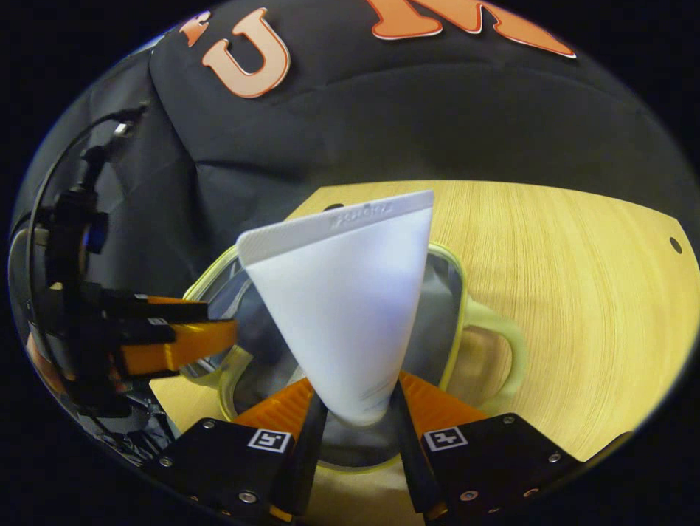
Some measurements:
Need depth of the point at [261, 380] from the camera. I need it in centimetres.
The depth is 23.8 centimetres.

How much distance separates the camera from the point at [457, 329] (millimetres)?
178 millimetres or so.

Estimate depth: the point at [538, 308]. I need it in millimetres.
I'd say 218 millimetres.

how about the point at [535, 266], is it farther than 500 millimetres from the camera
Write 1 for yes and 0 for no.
0

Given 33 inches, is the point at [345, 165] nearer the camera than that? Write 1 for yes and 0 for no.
1

